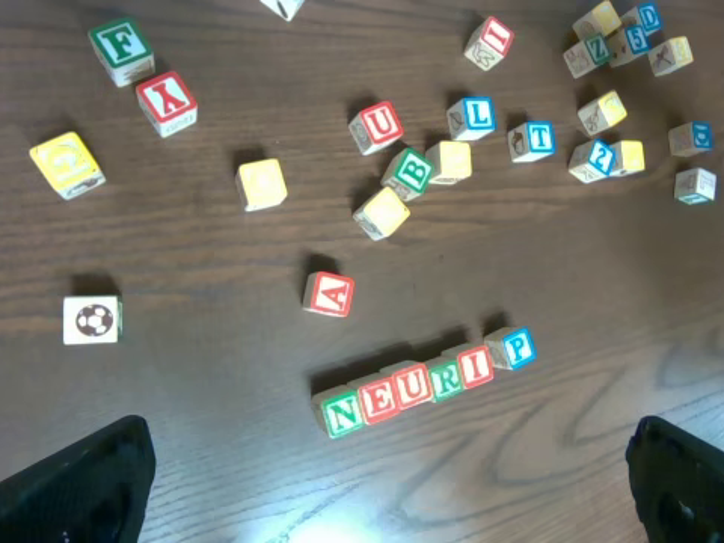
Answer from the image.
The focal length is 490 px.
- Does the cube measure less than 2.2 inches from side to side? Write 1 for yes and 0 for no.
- 1
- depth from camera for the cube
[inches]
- 14.8 inches
